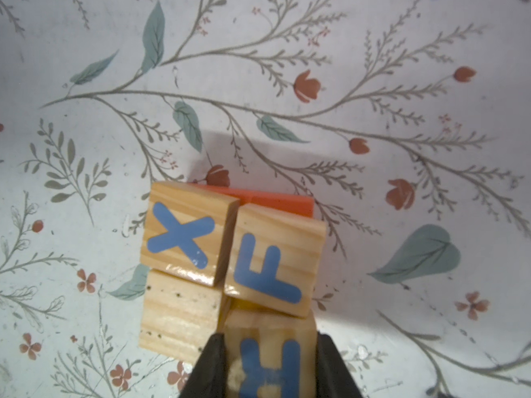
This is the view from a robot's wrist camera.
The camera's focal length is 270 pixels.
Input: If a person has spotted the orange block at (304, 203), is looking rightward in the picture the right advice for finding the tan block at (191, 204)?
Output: no
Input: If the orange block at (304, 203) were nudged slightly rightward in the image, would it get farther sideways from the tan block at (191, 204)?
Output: yes
